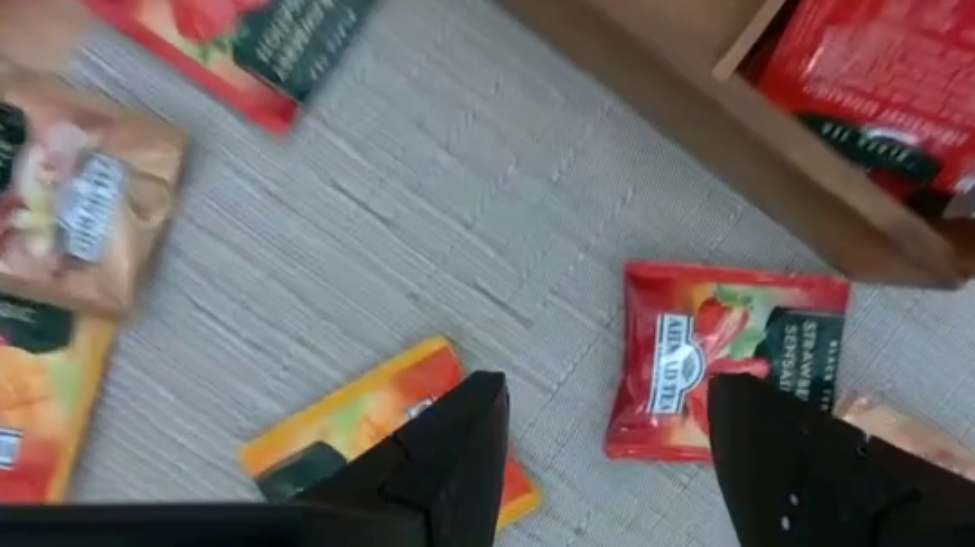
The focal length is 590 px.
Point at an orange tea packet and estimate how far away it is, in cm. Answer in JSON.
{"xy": [318, 441], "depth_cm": 19.2}
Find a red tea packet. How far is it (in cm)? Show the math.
Location: (719, 320)
Endpoints: (624, 359), (835, 375)
Apparent span = sqrt((835 - 624)^2 + (375 - 359)^2) = 212 px
True span ≈ 7.4 cm
Depth = focal length * true span / apparent span = 590 * 7.4 / 212 = 20.6 cm
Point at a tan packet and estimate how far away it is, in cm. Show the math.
Location: (76, 156)
Endpoints: (33, 298), (83, 92)
Apparent span = sqrt((83 - 33)^2 + (298 - 92)^2) = 212 px
True span ≈ 6.6 cm
Depth = focal length * true span / apparent span = 590 * 6.6 / 212 = 18.4 cm
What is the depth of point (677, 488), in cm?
20.5
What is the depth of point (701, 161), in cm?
19.4
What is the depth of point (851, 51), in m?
0.145
